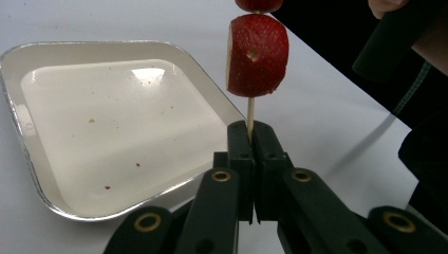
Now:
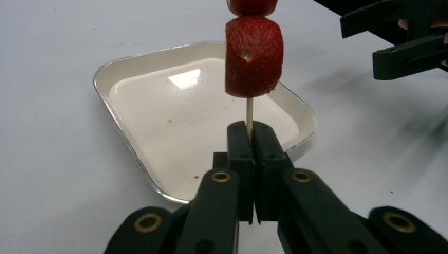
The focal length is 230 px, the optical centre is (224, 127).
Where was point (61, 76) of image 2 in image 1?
out of view
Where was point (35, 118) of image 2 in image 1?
out of view
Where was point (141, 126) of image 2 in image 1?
[53, 123]
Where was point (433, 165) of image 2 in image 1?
[359, 191]
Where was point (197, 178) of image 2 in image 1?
[108, 189]
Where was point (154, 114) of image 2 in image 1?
[75, 111]
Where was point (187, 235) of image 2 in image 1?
on the gripper
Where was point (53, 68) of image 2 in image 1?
out of view
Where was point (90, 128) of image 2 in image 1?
out of view
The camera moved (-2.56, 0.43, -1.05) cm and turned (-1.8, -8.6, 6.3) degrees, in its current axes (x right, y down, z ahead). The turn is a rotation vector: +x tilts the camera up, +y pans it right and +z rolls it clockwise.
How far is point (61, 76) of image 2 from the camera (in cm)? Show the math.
In image 1: out of view, so can't triangulate
Estimated depth ≈ 20.0 cm
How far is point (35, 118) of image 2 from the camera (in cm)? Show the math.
In image 1: out of view, so can't triangulate
Estimated depth ≈ 16.7 cm
